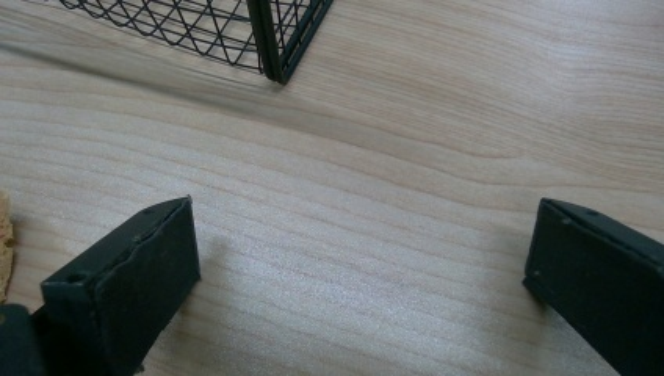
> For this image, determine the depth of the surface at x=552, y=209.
Approximately 75 millimeters.
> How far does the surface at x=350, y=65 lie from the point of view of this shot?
132 millimeters.
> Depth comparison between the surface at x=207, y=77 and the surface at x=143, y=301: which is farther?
The surface at x=207, y=77 is more distant.
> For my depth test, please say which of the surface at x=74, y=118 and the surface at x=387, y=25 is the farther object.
The surface at x=387, y=25 is deeper.
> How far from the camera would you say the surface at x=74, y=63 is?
134 millimeters from the camera.
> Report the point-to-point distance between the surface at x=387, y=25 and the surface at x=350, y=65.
roughly 28 millimeters
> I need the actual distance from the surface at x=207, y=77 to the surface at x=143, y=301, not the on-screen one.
I get 92 millimeters.
